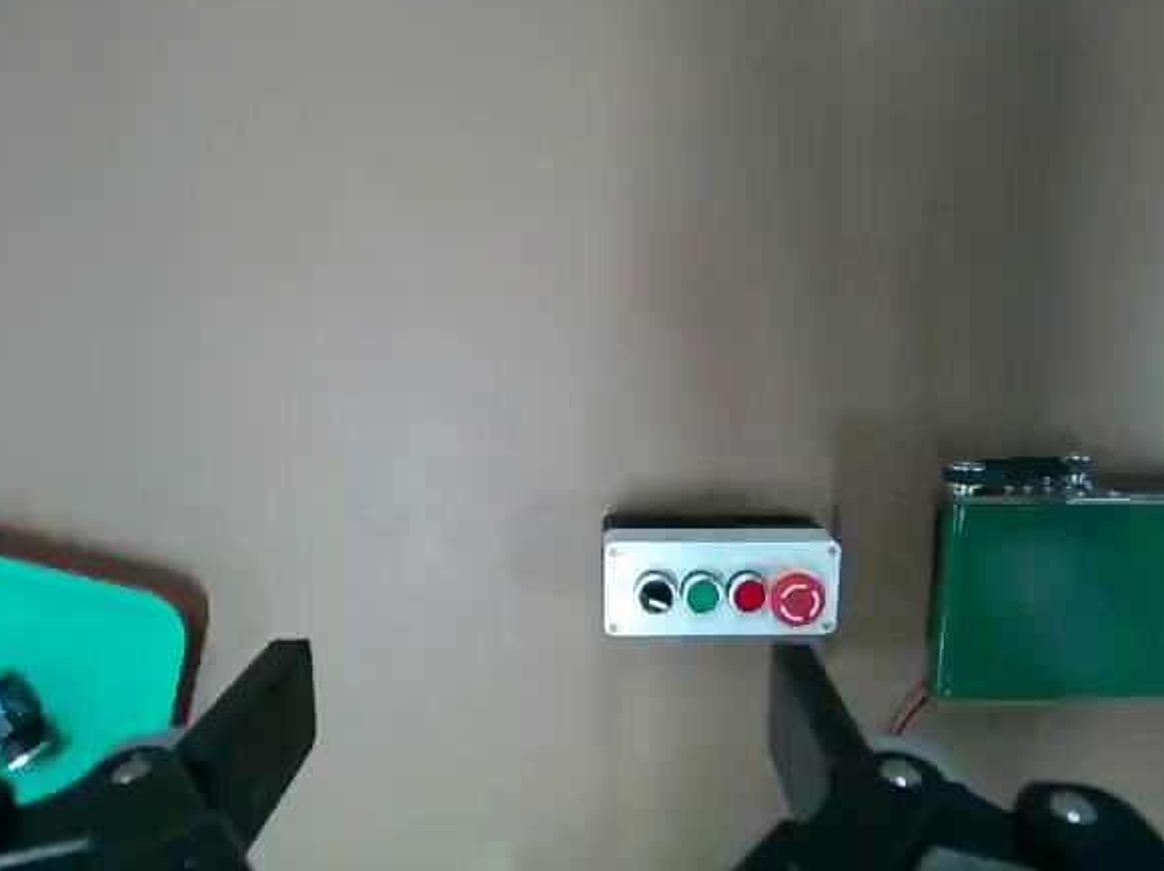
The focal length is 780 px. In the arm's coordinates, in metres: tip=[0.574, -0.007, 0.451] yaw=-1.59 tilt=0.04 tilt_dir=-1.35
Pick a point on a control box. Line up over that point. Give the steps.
Control box: at (720, 575)
Going straight down, the gripper lands at: (566, 400)
Error right in the picture ≈ 0.109 m
Error up in the picture ≈ -0.121 m
Picture right, in the arm's axes = (cos(yaw), sin(yaw)) = (cos(-1.59), sin(-1.59)) = (-0.019, -1.000)
Picture up, in the arm's axes = (-sin(yaw), cos(yaw)) = (1.000, -0.019)
Move = error right × picture right + error up × picture up = 0.109 × (-0.019, -1.000) + (-0.121) × (1.000, -0.019) = (-0.123, -0.107) m
Target = tip + move = (0.574, -0.007) + (-0.123, -0.107) = (0.451, -0.114) m
Length of the move = √((-0.123)² + (-0.107)²) = 0.163 m
Lined up already (within 0.02 m)? 0.163 ≥ 0.02, so no
